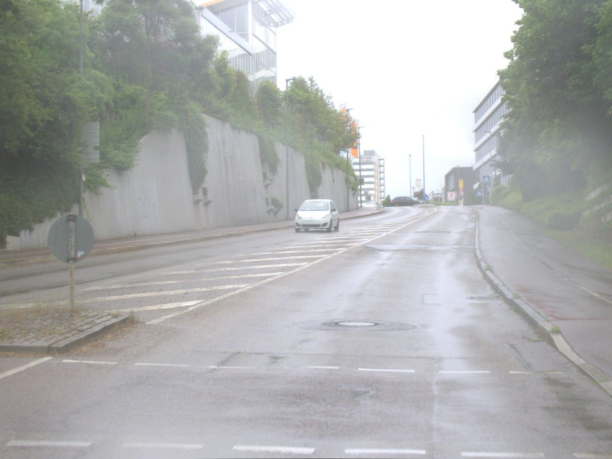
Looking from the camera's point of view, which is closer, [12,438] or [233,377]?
[12,438]

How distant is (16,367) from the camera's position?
12.1m

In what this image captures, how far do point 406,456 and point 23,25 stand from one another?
105 ft

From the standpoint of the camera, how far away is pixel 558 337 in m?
14.6

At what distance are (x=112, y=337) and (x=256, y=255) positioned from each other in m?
20.4

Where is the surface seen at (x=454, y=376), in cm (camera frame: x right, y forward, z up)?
(133, 1176, -131)

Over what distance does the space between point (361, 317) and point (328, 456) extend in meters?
9.29

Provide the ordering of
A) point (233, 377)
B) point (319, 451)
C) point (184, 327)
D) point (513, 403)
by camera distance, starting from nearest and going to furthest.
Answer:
1. point (319, 451)
2. point (513, 403)
3. point (233, 377)
4. point (184, 327)

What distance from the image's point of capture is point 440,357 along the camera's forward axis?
43.3 ft

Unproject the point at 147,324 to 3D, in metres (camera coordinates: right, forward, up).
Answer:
(-1.96, 16.17, -1.16)

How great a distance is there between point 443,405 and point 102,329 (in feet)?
17.4

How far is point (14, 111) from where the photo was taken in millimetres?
36849

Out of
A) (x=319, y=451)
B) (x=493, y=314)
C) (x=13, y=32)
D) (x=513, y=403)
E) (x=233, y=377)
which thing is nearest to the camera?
(x=319, y=451)

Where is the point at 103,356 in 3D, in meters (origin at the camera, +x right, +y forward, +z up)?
(-2.01, 12.99, -1.25)

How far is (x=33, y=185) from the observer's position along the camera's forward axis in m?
39.7

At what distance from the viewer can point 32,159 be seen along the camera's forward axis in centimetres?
3987

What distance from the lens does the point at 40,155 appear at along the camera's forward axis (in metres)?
39.6

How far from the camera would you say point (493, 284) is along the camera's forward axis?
80.5ft

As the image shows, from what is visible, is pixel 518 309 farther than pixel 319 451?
Yes

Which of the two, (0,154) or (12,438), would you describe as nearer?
(12,438)

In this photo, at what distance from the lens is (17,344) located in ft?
43.3

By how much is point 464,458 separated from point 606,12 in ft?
112

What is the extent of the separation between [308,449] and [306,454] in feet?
0.98
